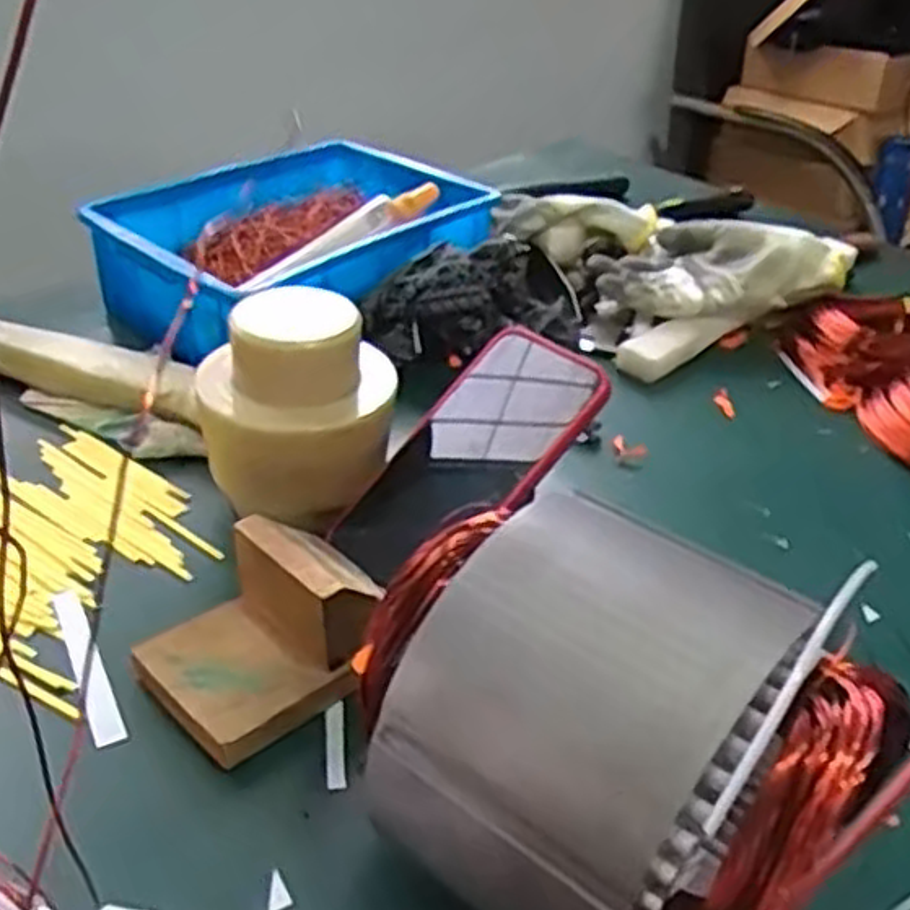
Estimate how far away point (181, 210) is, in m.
0.760
